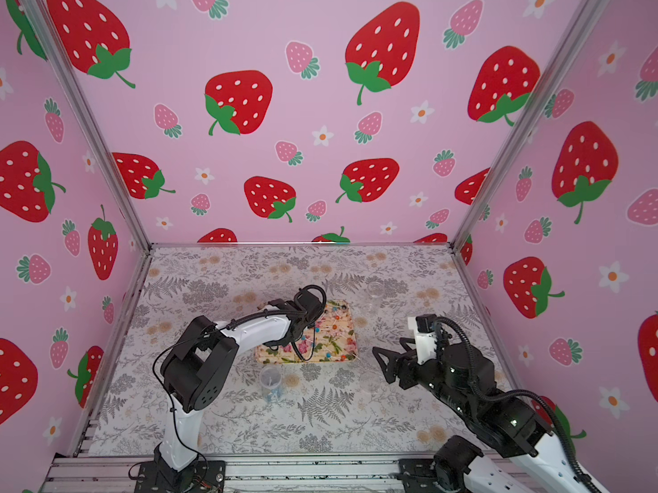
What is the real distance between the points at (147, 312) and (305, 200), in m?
0.648
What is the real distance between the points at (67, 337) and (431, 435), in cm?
95.1
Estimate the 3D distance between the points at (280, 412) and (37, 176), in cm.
80.3
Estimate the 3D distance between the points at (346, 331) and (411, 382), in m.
0.371
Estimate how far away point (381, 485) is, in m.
0.747
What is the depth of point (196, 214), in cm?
117.1
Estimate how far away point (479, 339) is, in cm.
99.6
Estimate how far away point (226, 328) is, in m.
0.549
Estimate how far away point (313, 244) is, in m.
1.263
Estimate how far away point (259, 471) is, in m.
0.780
